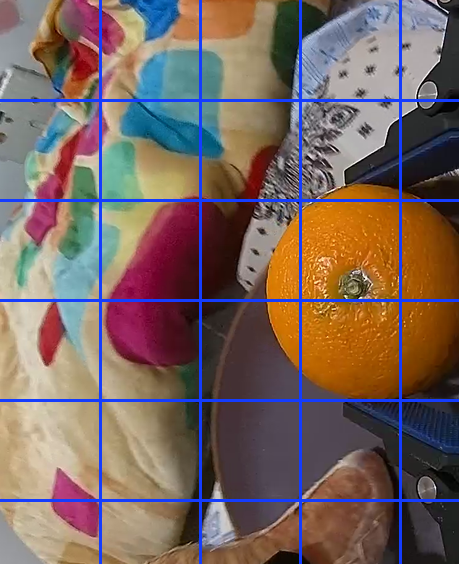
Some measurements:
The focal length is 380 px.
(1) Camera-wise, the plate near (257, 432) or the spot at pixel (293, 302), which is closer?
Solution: the spot at pixel (293, 302)
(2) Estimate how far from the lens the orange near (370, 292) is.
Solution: 9 cm
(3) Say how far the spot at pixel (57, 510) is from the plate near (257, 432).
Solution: 44 cm
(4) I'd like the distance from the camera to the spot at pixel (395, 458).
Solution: 8 cm
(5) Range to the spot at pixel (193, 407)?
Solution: 35 cm
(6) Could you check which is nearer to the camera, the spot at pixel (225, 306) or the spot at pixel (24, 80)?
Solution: the spot at pixel (225, 306)
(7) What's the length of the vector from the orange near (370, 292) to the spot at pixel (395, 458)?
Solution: 4 cm
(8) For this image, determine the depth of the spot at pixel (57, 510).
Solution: 43 cm
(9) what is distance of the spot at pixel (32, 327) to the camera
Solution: 54 cm
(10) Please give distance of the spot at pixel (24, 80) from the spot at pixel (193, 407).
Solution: 142 cm
